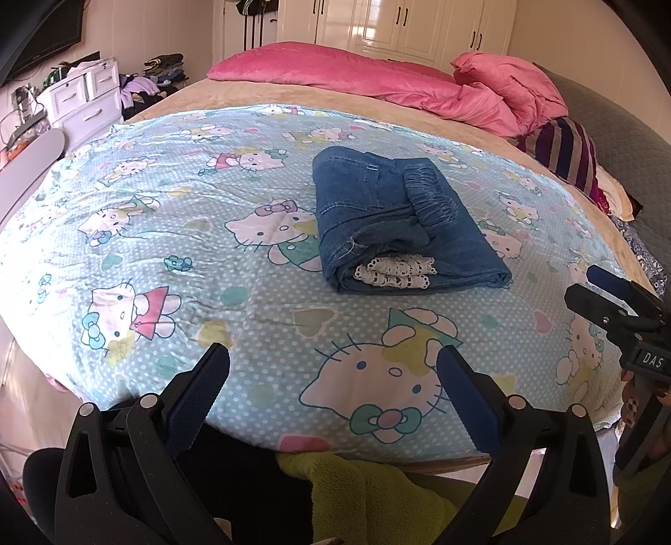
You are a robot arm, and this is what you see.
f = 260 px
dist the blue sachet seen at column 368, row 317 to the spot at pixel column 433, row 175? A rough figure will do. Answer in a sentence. I don't see any blue sachet in this image.
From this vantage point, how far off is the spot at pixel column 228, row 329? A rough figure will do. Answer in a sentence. The spot at pixel column 228, row 329 sits about 18 centimeters away.
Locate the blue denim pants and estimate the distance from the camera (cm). column 390, row 218, 20 centimeters
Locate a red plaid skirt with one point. I can't answer that: there isn't a red plaid skirt in the photo.
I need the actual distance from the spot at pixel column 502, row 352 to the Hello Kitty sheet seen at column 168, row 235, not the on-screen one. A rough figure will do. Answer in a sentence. It comes to 34 centimeters.
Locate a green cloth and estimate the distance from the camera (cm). column 378, row 495, 10 centimeters
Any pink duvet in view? Yes
